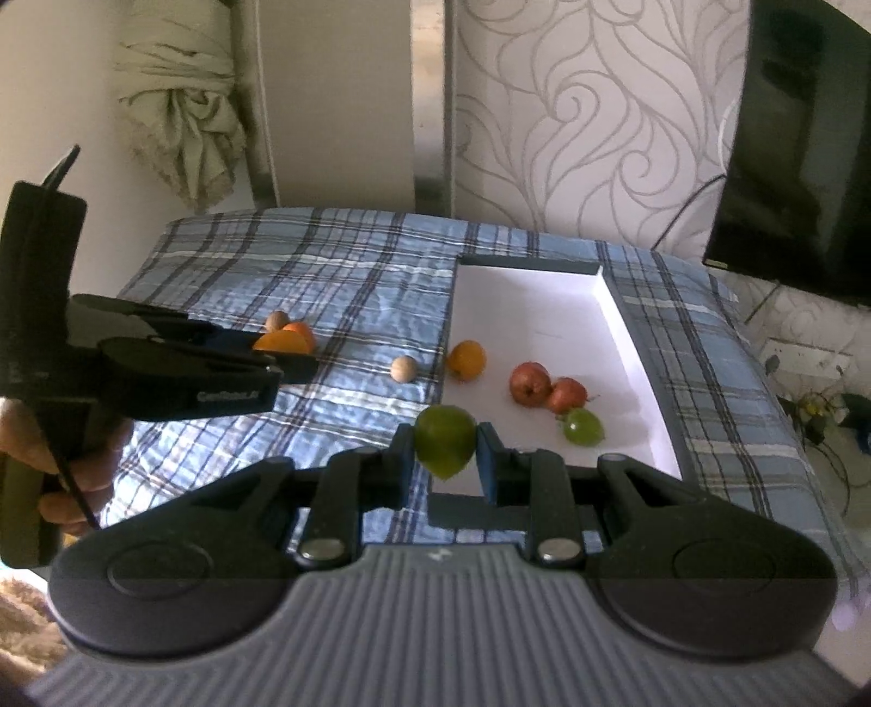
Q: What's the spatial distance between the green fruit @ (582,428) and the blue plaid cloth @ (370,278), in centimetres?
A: roughly 31.5 centimetres
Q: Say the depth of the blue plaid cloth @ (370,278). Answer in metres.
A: roughly 0.487 metres
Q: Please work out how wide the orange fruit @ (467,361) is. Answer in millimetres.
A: roughly 31 millimetres
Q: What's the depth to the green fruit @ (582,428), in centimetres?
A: roughly 27.4 centimetres
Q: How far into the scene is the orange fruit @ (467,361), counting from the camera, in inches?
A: roughly 13.1 inches
